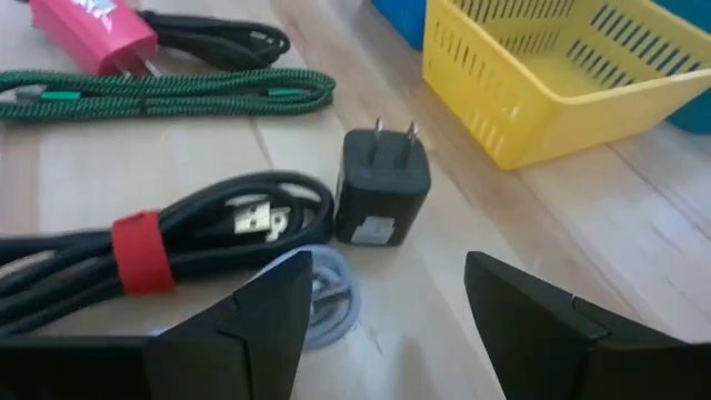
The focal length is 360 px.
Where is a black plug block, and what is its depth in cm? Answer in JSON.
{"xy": [380, 188], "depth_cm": 13.1}
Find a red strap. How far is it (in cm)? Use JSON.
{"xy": [140, 250], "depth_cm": 11.7}
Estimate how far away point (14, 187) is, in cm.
15.2
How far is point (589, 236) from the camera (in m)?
0.185
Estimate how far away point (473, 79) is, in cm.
19.6
